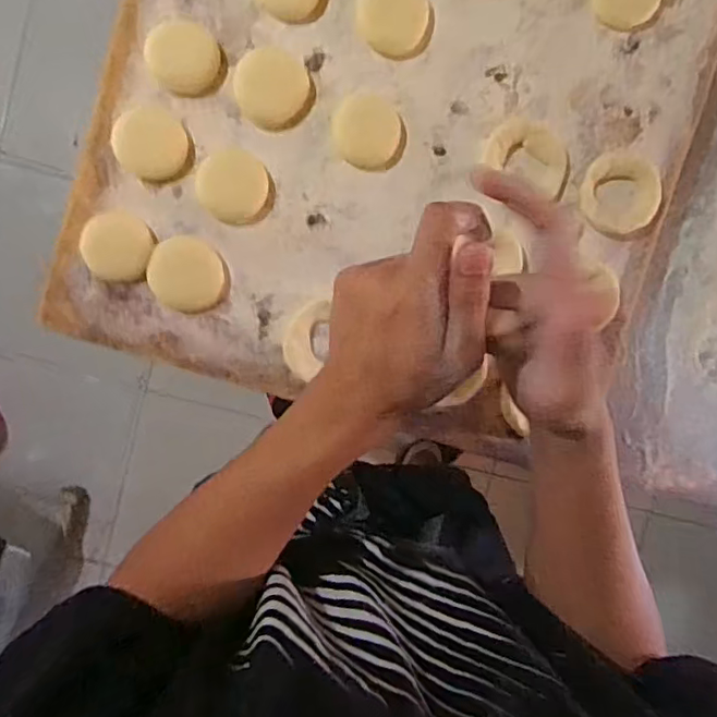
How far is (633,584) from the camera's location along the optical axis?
16.11 inches

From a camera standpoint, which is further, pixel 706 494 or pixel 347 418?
pixel 706 494

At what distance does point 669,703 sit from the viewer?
420mm

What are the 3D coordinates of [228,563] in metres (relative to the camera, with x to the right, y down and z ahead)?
(-0.082, 0.130, 0.405)

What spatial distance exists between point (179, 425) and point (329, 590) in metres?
0.804

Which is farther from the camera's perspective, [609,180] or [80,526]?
[80,526]

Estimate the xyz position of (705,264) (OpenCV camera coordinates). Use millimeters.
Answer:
(298, -81, 551)

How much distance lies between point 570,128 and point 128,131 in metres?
0.324

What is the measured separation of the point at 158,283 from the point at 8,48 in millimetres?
1417

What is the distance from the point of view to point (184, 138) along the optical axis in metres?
0.458

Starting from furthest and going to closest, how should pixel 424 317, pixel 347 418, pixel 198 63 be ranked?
pixel 198 63 > pixel 347 418 > pixel 424 317

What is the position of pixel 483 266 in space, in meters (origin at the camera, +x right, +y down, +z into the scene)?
(0.061, -0.045, 0.313)

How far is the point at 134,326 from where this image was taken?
0.471 metres

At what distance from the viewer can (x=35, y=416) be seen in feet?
5.649

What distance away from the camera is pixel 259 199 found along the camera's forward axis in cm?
46.6

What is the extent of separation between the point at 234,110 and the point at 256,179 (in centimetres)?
5.0

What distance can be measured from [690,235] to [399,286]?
350mm

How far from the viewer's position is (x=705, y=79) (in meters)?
0.488

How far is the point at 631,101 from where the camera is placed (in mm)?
487

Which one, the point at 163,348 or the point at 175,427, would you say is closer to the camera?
the point at 163,348

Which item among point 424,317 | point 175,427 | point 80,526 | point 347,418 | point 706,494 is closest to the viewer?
point 424,317

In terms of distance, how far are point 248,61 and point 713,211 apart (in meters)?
0.400

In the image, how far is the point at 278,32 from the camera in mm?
457
